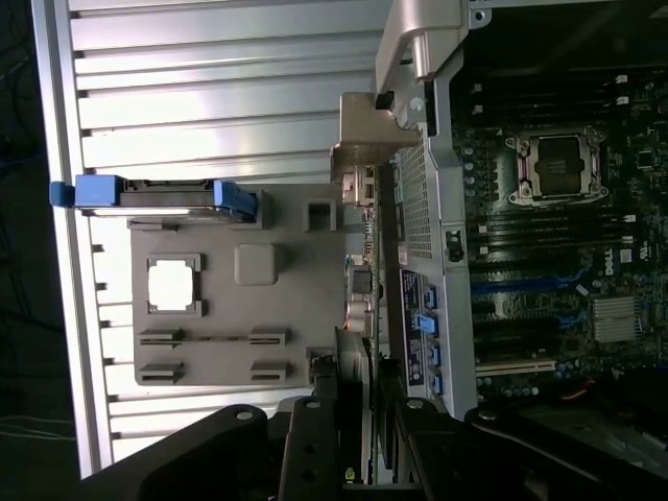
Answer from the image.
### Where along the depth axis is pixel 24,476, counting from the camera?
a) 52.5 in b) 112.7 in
a)

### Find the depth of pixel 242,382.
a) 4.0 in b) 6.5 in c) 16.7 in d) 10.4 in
c)

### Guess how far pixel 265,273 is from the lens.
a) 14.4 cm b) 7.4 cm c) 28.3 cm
c)

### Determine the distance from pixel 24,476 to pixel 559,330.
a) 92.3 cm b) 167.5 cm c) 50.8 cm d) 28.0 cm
b)

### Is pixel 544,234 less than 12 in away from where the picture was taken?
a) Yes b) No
b)

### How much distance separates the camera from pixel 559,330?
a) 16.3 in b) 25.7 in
a)

